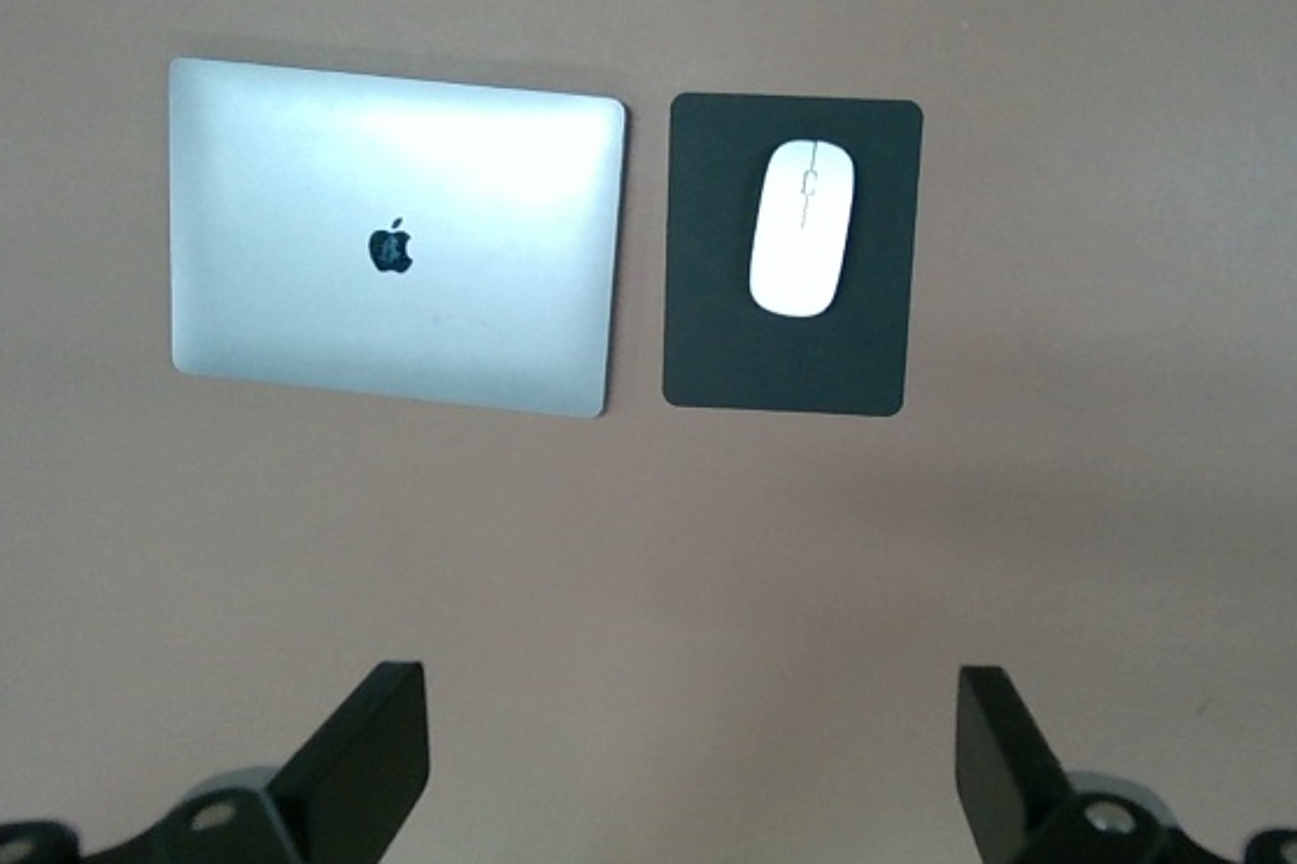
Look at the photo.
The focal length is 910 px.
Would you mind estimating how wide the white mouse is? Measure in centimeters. The white mouse is approximately 5.7 cm in width.
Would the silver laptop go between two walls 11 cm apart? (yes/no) No.
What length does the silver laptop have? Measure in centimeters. The length of the silver laptop is about 30.5 cm.
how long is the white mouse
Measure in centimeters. From one end to the other, the white mouse is roughly 11.4 cm.
